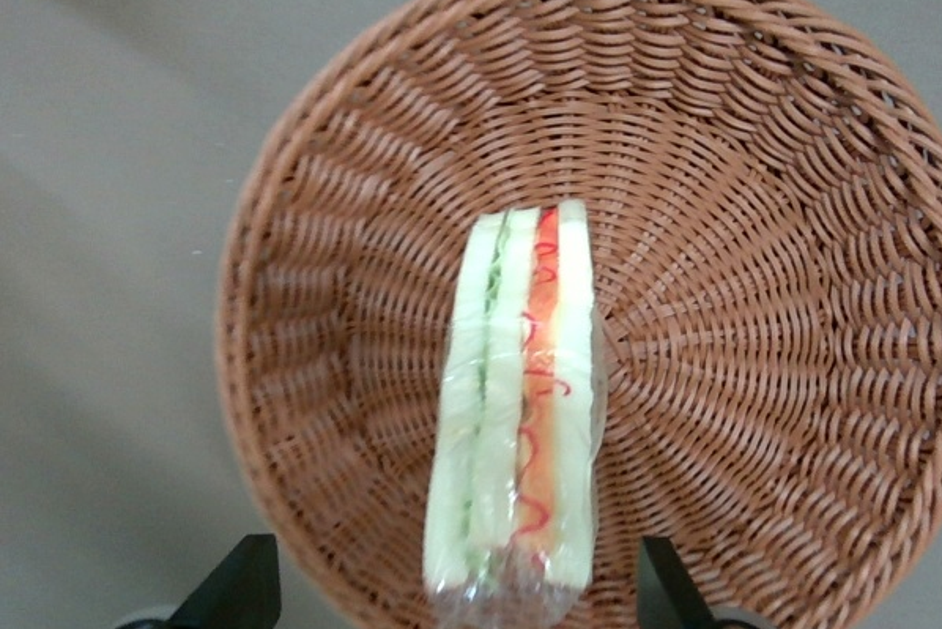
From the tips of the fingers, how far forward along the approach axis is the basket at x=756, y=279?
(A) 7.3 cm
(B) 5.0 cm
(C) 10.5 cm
C

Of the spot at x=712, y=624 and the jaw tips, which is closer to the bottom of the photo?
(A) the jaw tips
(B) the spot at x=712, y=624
B

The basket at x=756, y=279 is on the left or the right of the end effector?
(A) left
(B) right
B

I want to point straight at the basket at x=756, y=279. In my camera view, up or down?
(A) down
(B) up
B

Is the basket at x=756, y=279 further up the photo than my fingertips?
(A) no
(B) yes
B

